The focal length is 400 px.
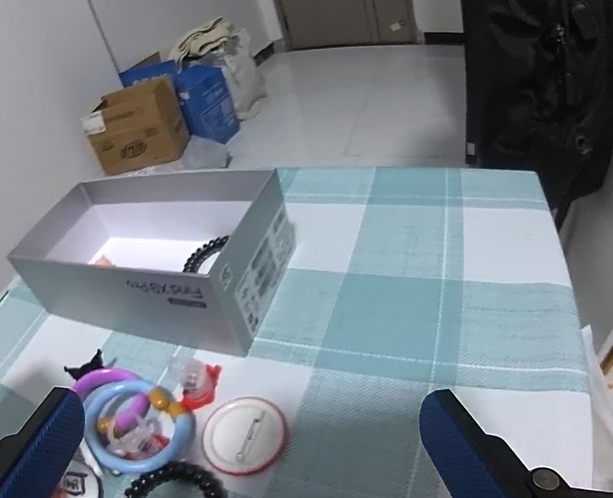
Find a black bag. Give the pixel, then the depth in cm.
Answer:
[537,17], 29.9 cm

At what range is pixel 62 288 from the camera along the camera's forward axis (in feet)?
0.75

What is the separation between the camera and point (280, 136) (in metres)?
1.41

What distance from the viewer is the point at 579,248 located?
19.42 inches

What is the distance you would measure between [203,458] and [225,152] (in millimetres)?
1192

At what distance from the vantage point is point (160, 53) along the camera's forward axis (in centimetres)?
141.9

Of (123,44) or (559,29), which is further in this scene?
(123,44)

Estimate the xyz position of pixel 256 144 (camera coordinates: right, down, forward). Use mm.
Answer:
(-170, -370, 1391)

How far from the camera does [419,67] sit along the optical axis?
1794 millimetres

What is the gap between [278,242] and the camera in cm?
24.9

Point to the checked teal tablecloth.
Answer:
[406,279]

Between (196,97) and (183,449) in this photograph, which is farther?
(196,97)

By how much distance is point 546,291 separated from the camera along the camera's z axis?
20.5 centimetres

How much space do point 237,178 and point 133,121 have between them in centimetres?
94.9

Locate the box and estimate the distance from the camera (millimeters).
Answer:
(152,292), 195 millimeters

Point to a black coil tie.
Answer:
(205, 254)

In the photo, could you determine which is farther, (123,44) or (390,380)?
(123,44)

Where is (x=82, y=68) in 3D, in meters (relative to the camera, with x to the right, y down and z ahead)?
(-0.694, -0.598, 1.054)

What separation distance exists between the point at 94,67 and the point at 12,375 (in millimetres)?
1225

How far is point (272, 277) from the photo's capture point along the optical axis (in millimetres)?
244

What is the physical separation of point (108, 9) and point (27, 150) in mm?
616
